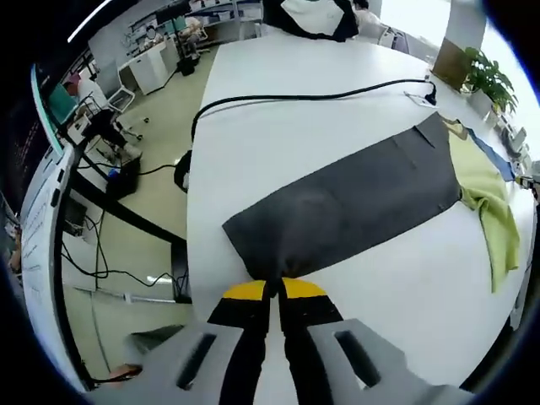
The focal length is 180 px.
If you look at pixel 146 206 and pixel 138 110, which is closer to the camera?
pixel 146 206

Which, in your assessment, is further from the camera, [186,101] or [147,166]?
[186,101]

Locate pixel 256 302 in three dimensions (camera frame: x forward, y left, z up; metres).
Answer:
(0.077, 0.010, -0.051)

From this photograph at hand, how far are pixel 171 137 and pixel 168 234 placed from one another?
1236 mm

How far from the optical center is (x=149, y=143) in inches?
53.36

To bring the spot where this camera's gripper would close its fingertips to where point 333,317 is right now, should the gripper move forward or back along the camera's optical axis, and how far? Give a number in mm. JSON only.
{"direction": "back", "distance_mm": 65}

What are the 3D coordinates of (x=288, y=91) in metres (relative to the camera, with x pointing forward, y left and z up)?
(0.260, -0.022, 0.184)

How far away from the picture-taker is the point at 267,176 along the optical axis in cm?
18.3

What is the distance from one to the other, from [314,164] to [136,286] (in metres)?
1.292

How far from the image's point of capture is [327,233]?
15.1cm

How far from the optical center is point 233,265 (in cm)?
14.3

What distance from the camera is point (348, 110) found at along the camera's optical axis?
0.762 feet

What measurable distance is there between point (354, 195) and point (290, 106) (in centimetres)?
16.3

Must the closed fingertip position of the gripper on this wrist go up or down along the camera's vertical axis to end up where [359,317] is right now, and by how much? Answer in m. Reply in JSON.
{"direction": "down", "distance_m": 0.051}

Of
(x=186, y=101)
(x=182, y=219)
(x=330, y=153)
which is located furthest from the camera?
(x=186, y=101)

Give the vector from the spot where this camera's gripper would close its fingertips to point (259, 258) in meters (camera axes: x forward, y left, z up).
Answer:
(0.019, 0.011, 0.001)

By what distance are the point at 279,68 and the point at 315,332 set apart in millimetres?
429

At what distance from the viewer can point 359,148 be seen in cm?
19.6

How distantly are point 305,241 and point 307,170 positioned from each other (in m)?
0.076

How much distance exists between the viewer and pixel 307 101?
0.243 meters

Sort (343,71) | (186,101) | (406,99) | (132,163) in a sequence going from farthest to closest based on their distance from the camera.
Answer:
1. (186,101)
2. (132,163)
3. (343,71)
4. (406,99)

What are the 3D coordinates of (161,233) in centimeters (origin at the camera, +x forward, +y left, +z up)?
(48.0, 37.0, -10.8)

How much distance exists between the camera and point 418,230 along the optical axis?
145 mm

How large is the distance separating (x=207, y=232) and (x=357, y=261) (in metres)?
0.140

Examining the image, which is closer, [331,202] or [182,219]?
[331,202]

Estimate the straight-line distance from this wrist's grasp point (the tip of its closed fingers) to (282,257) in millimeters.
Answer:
21

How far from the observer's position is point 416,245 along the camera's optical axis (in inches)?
5.42
